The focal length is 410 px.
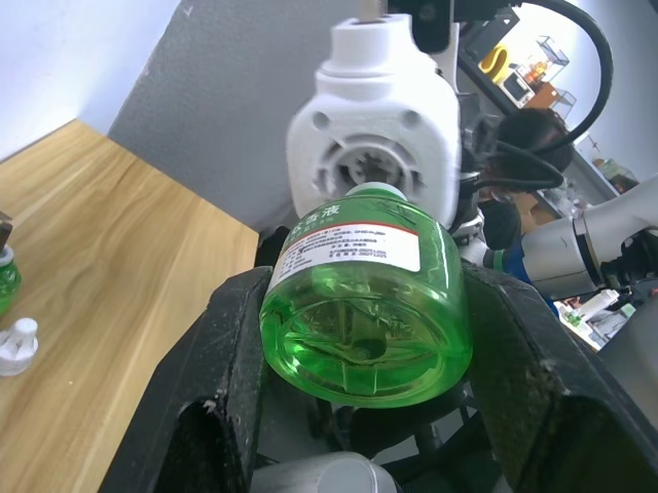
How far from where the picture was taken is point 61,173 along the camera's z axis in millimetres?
453

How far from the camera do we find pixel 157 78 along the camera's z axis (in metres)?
0.730

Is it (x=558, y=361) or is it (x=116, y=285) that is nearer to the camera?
(x=558, y=361)

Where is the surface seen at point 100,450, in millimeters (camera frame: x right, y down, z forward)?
(-157, 144, 282)

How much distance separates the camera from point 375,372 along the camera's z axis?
0.090 meters

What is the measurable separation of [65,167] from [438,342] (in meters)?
0.510

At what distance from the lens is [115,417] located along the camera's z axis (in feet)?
0.996

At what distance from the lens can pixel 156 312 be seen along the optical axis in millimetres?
402

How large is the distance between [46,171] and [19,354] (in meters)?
0.247

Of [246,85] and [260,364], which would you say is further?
[246,85]

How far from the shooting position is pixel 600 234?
0.293 m

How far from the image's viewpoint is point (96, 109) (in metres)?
0.613

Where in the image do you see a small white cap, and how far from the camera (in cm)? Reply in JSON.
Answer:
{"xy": [17, 343], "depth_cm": 26.9}

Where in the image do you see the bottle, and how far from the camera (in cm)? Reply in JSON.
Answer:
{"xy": [364, 303], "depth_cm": 7.7}

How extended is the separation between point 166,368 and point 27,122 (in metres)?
0.467

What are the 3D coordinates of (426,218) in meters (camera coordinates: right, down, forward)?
(0.022, -0.006, 0.092)

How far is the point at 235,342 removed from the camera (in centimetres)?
6.6

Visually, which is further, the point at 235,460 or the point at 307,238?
the point at 307,238
